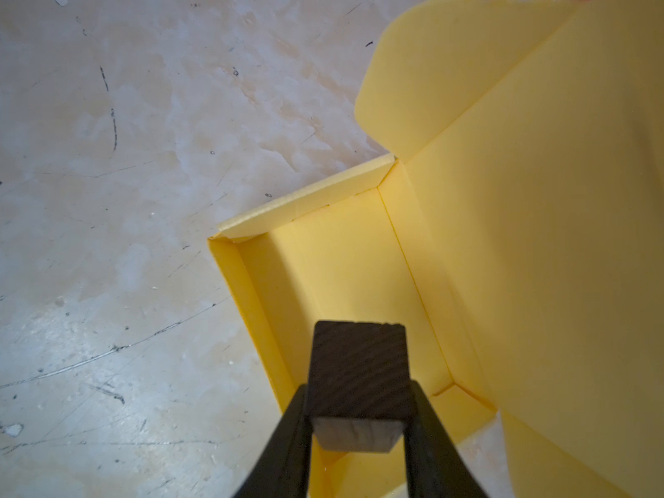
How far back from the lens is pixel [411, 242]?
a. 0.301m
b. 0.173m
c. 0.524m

b

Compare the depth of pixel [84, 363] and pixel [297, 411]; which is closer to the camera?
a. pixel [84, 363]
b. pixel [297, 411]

b

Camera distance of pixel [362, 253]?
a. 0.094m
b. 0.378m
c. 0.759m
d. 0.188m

d

